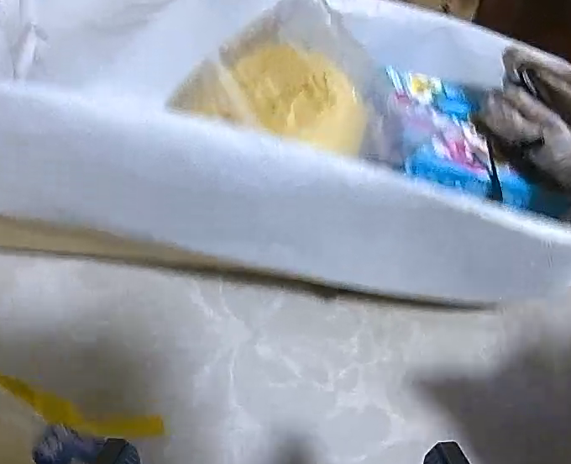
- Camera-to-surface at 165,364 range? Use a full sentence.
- Measured from the camera, the surface at 165,364 is 19.6 cm away.
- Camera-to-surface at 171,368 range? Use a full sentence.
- Measured from the camera, the surface at 171,368 is 19.5 cm away.
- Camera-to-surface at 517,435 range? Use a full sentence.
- Measured from the camera, the surface at 517,435 is 20.0 cm away.
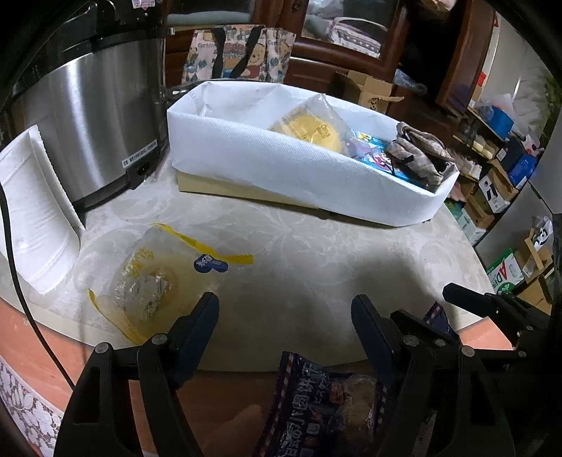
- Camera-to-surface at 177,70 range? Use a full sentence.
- Measured from the camera, the surface at 177,70 is 43.5 cm away.
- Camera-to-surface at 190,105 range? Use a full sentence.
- Measured from the camera, the surface at 190,105 is 17.6 cm away.
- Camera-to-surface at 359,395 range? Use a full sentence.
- Measured from the camera, the surface at 359,395 is 10.5 cm away.
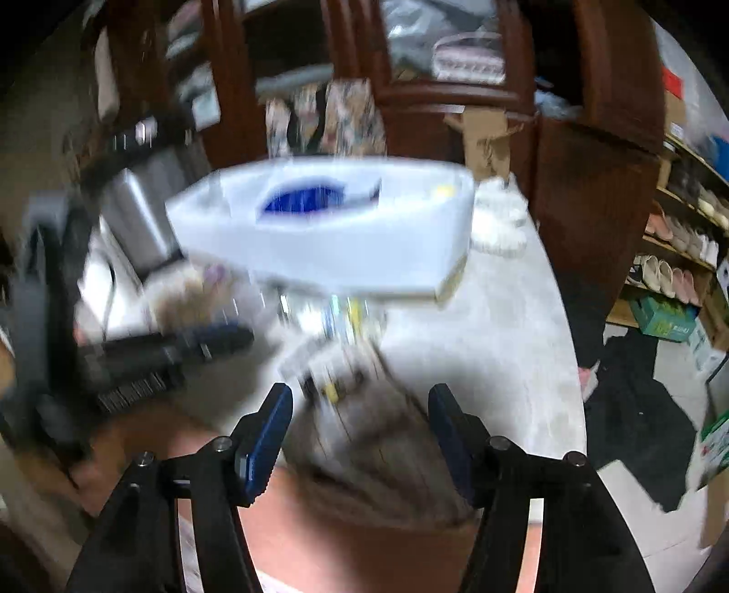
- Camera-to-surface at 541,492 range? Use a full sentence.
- Measured from the camera, the surface at 541,492 is 5.6 cm away.
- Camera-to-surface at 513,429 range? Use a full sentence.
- Measured from the camera, the surface at 513,429 is 15.2 cm away.
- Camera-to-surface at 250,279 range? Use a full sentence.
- Measured from the camera, the surface at 250,279 is 25.2 cm away.
